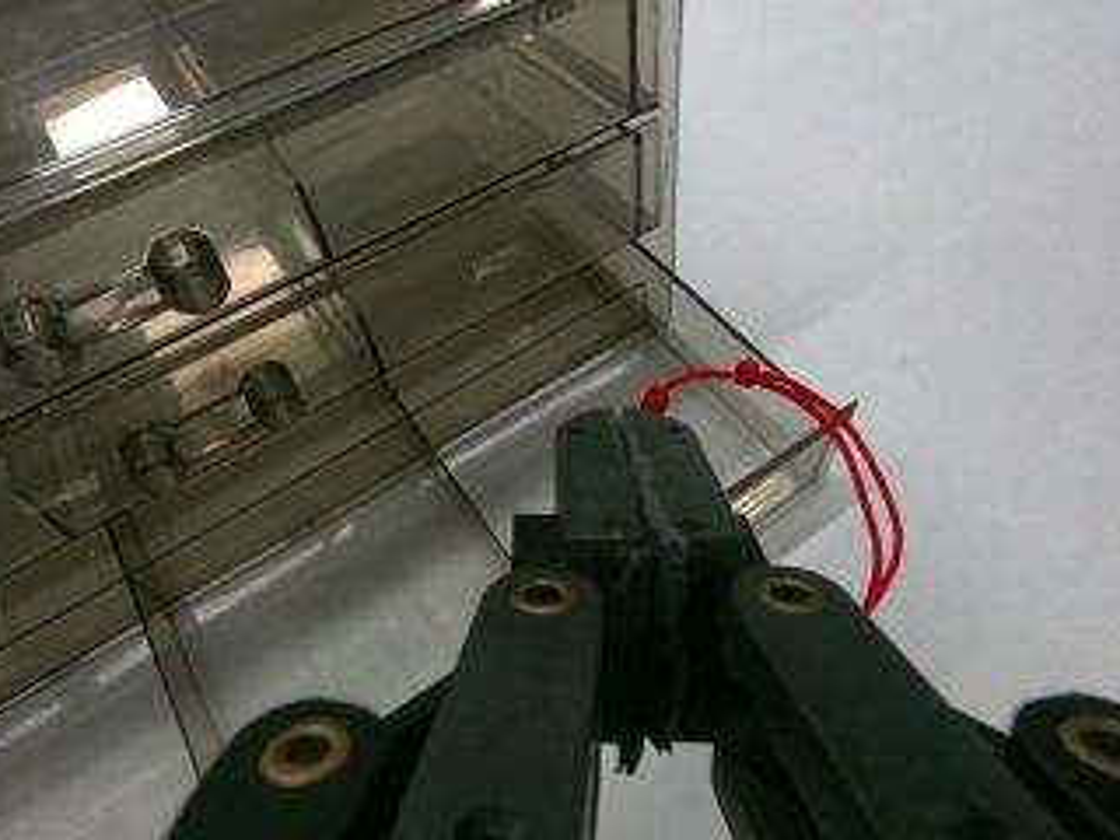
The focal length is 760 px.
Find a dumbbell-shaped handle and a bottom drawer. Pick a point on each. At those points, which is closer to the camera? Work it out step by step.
Dumbbell-shaped handle: pixel (43, 330), depth ≈ 11.6 cm
Bottom drawer: pixel (313, 596), depth ≈ 18.2 cm
Compare the depths: 11.6 < 18.2
Closer to the camera: dumbbell-shaped handle
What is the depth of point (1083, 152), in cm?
25.9
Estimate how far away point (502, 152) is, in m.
0.151
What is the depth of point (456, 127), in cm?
14.2
